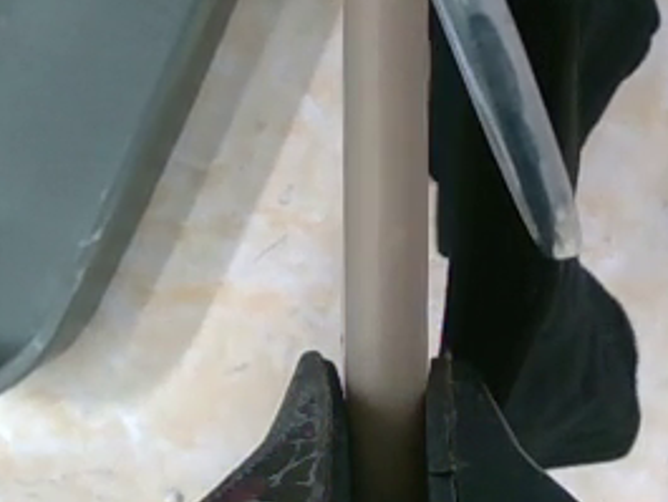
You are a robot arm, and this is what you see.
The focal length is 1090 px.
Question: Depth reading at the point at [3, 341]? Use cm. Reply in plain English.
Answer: Depth: 53.0 cm.

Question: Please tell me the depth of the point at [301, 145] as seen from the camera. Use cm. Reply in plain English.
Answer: 51.1 cm.

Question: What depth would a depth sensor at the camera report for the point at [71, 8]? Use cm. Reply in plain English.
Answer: The depth is 54.8 cm.

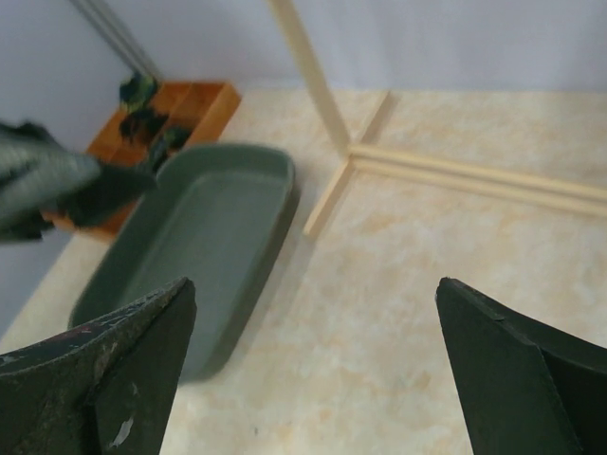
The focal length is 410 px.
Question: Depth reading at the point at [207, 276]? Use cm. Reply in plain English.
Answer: Depth: 60.3 cm.

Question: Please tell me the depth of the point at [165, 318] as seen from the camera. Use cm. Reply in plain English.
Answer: 12.1 cm.

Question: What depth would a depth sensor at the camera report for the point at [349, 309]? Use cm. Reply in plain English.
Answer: The depth is 49.2 cm.

